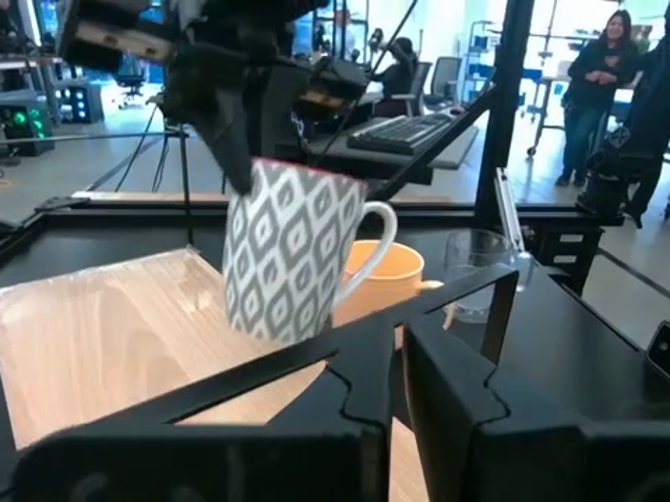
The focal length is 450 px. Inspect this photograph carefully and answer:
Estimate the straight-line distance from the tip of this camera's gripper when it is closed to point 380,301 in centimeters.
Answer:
29.0

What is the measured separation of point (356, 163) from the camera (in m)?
1.05

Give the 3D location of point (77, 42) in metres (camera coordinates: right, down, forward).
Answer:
(-0.132, -0.107, 0.238)

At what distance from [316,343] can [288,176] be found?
0.13 metres

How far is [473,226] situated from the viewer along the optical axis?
2.705 feet

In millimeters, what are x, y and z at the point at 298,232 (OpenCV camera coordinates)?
(-20, -11, 257)

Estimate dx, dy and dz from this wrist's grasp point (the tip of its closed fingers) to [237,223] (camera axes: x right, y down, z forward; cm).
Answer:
(-7.2, -3.6, 16.2)

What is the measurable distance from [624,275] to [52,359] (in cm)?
324.8

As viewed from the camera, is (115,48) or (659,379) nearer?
(115,48)

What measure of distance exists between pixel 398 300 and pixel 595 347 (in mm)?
231

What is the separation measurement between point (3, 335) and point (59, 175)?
421.9 cm

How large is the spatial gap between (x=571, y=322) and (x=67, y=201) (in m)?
0.80

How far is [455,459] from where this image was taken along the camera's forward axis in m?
0.07

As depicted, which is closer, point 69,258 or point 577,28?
point 69,258

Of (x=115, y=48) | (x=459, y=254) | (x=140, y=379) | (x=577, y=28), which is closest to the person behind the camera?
(x=115, y=48)

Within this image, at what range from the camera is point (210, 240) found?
27.09 inches

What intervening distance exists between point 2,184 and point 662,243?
5.16 metres

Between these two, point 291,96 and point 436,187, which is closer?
point 291,96

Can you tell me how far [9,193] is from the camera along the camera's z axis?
11.216 ft

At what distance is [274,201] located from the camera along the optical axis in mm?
255

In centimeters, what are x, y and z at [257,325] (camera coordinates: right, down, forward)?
(-4.6, 4.5, 27.4)

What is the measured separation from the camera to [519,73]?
0.71m

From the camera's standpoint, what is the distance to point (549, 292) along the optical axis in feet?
1.88

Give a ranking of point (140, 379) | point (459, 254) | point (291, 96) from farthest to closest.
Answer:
point (459, 254)
point (140, 379)
point (291, 96)

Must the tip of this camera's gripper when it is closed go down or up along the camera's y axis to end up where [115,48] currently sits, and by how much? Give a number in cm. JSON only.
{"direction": "up", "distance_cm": 12.9}

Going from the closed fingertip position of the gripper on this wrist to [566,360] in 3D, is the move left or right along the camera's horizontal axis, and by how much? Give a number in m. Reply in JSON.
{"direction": "right", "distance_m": 0.215}

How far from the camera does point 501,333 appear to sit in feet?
0.72
